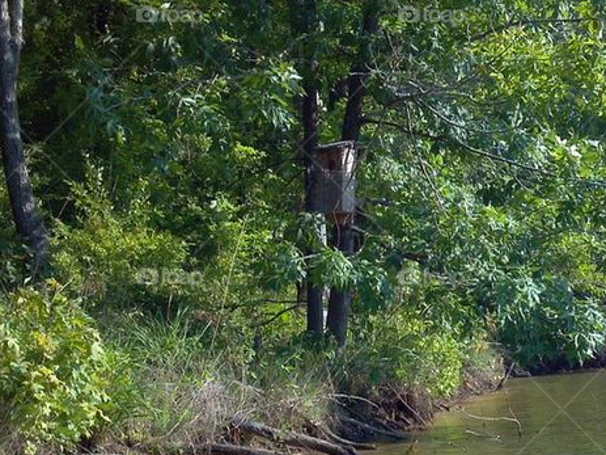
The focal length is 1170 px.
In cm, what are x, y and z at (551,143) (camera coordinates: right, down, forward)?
(338, -114, 1577)

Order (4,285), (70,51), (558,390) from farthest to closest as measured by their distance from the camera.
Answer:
(558,390), (70,51), (4,285)

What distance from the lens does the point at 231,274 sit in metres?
15.6

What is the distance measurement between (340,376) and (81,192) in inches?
169

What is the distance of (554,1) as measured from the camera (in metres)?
15.5

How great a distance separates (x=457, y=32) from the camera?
15698 millimetres

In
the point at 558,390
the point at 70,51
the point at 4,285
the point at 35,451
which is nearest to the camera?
the point at 35,451

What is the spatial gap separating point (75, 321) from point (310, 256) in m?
4.20

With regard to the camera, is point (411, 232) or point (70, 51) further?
point (70, 51)

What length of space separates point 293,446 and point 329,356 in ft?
7.69

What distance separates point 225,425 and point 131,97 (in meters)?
4.23

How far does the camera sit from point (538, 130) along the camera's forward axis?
627 inches

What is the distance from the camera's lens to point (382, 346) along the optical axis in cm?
1687

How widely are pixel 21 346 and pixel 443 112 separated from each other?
7.77 meters

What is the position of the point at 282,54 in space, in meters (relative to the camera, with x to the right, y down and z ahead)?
(-0.26, -2.19, 15.01)

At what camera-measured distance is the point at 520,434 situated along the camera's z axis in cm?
1516

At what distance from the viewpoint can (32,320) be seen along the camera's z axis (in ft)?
35.4

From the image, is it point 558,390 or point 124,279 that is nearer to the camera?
point 124,279

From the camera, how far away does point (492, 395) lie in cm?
2384

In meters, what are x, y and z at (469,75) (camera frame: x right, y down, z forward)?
(2.26, -2.07, 15.87)

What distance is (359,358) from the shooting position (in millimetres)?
16256

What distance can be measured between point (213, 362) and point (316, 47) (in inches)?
173

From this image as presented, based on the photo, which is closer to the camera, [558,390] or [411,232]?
[411,232]
